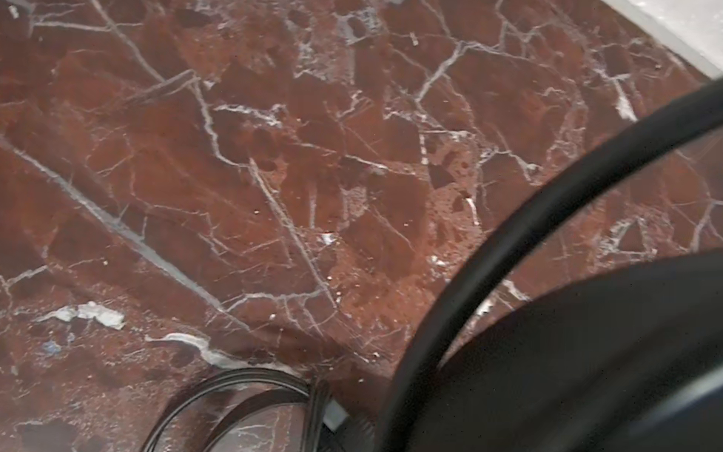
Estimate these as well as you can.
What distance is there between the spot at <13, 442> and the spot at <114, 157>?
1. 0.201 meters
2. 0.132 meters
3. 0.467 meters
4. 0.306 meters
1. 0.201 meters
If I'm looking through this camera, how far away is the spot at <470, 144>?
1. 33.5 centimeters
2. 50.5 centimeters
2. 50.5 centimeters
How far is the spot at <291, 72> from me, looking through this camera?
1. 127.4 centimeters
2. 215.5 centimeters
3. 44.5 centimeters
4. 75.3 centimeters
3. 44.5 centimeters
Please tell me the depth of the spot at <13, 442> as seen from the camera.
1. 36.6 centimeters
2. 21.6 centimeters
1. 36.6 centimeters
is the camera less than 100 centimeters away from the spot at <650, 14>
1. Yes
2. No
1. Yes
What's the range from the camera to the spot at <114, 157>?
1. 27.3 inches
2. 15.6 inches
2. 15.6 inches
